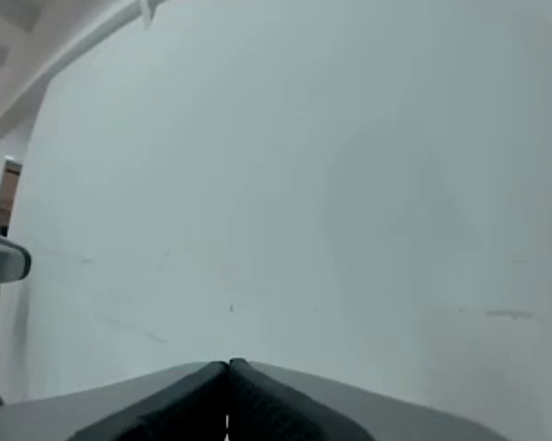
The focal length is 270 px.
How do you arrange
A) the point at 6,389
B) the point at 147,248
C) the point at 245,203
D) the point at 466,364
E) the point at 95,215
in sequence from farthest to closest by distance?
the point at 6,389, the point at 95,215, the point at 147,248, the point at 245,203, the point at 466,364

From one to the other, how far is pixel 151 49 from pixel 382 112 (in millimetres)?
905

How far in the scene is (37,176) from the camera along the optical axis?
1131mm

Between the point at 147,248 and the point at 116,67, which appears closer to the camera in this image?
the point at 147,248

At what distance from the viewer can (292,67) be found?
61.7 centimetres

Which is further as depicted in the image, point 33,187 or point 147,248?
point 33,187

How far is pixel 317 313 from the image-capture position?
1.569 feet

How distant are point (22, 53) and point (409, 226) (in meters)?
4.043

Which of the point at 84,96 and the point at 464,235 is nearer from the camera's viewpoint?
the point at 464,235

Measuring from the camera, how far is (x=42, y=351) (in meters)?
0.816

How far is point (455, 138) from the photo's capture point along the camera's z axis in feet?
1.493

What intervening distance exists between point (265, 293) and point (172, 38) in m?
0.942

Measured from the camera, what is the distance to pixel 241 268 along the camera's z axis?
553mm

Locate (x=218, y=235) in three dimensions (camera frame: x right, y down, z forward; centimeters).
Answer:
(-12.6, 3.4, 59.1)

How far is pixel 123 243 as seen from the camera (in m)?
0.711

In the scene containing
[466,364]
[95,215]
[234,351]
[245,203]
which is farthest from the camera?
[95,215]

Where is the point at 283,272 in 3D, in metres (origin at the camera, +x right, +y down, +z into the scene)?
(0.015, 0.098, 0.520)

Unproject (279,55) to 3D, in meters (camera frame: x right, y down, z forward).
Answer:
(0.020, -0.417, 0.639)

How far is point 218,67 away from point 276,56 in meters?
0.182

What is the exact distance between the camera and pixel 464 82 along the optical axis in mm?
465

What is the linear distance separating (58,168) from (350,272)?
4.237 feet

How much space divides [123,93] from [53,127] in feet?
2.263

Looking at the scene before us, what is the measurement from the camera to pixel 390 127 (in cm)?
50.4
